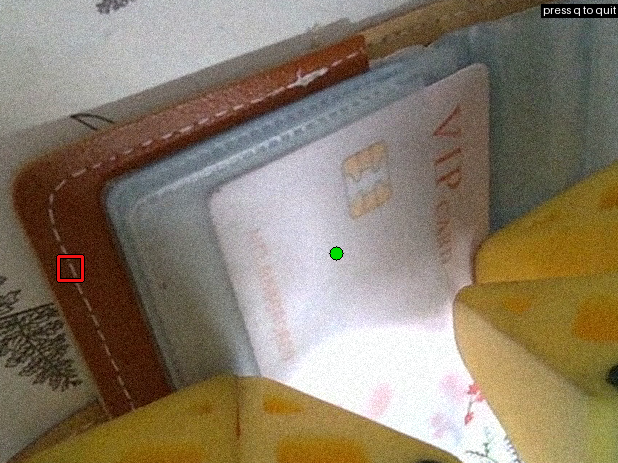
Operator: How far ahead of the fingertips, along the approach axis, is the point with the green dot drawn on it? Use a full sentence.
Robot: Moving straight along its axis, the tool tip reaches the level of the point with the green dot drawn on it after 0.9 centimetres.
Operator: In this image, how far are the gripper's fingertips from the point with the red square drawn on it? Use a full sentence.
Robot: Distance from the claw tips to the point with the red square drawn on it is estimated at 3.8 centimetres.
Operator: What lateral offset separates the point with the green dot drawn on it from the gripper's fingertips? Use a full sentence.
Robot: To line the gripper up with the point with the green dot drawn on it, it needs to move 1.6 centimetres right.
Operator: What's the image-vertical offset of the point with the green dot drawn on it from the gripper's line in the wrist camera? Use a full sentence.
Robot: The up/down offset of the point with the green dot drawn on it from the tool axis, in the tool frame, is 2.4 centimetres up.
